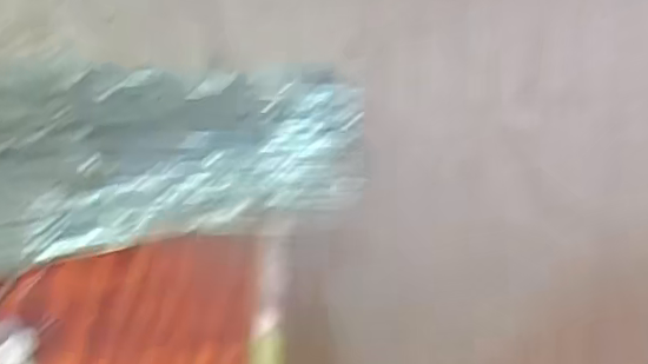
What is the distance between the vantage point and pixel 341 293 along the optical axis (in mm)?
929

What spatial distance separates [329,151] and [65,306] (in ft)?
0.879

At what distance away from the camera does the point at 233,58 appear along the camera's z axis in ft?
2.597

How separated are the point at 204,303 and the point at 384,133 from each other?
0.338 meters

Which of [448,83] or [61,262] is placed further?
[448,83]

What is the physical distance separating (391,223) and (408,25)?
24.1 cm

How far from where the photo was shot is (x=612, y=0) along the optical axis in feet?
2.303

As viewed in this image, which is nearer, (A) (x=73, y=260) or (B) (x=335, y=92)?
(A) (x=73, y=260)

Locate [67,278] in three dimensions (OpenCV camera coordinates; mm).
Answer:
(-210, 79, 554)

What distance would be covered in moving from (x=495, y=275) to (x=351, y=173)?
0.380 m

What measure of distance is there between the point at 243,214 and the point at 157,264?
8.6 cm

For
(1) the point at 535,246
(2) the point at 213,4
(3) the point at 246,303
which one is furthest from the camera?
(1) the point at 535,246

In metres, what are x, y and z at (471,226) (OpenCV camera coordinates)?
(0.174, 0.054, 0.869)

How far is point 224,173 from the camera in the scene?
25.36 inches

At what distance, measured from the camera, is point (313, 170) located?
2.101ft

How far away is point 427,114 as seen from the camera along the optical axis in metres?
0.793

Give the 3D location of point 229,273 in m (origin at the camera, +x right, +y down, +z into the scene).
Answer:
(-0.078, 0.075, 0.570)

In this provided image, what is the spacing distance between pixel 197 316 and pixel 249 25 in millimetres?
346

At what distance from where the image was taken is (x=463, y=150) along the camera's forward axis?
788mm

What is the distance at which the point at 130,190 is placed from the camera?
638 mm

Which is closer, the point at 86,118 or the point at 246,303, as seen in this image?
the point at 246,303

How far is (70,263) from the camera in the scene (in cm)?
57.0

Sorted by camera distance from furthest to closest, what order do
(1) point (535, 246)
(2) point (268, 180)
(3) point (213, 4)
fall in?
(1) point (535, 246) → (3) point (213, 4) → (2) point (268, 180)
